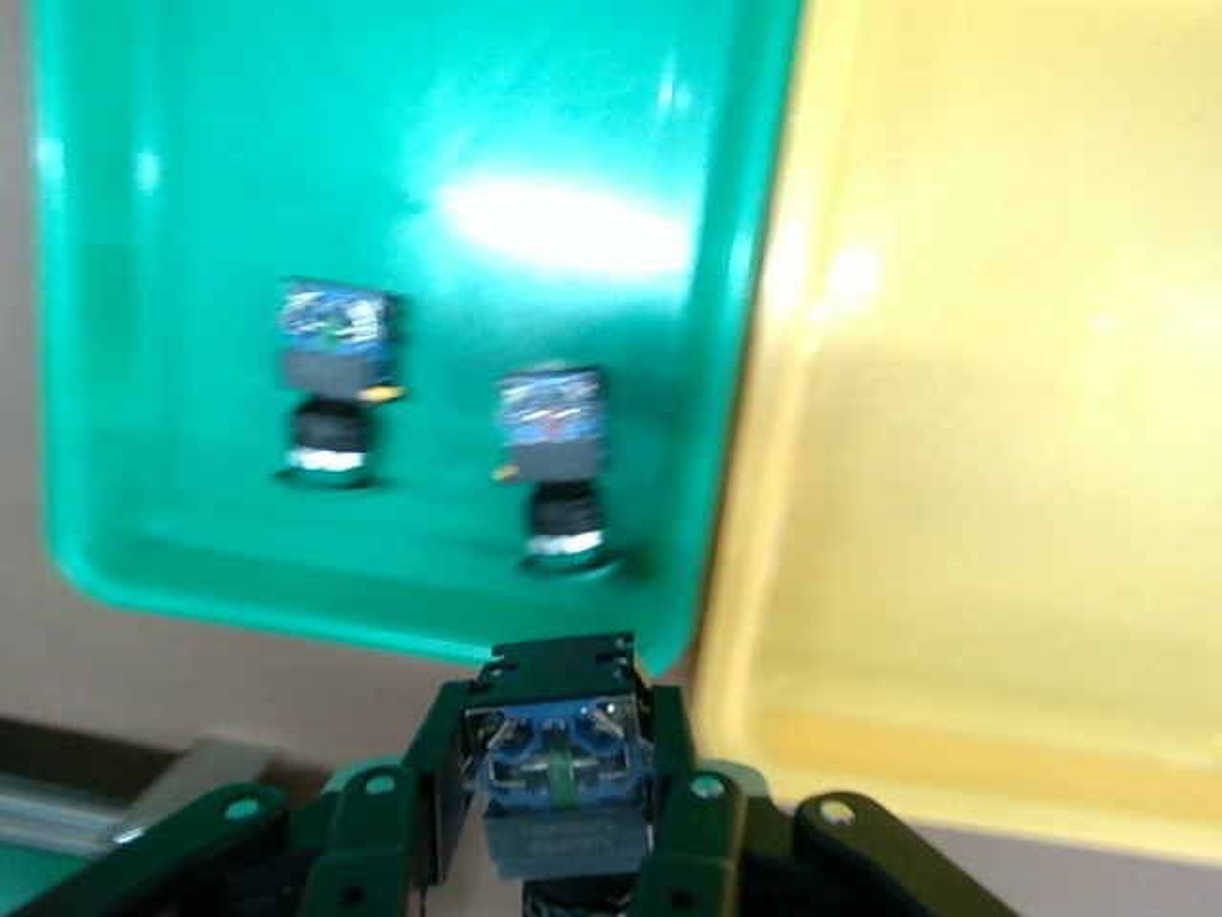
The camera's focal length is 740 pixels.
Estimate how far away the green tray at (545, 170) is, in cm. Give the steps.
Real size ≈ 25.4 cm
Edge pixels: (44, 334), (743, 334)
Size in the image = 743 - 44 = 699 px
Distance = focal length × real size / size in the image = 740 × 25.4 / 699 = 26.9 cm
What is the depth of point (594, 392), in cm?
25.8
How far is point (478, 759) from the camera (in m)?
0.148
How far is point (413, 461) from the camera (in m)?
0.294
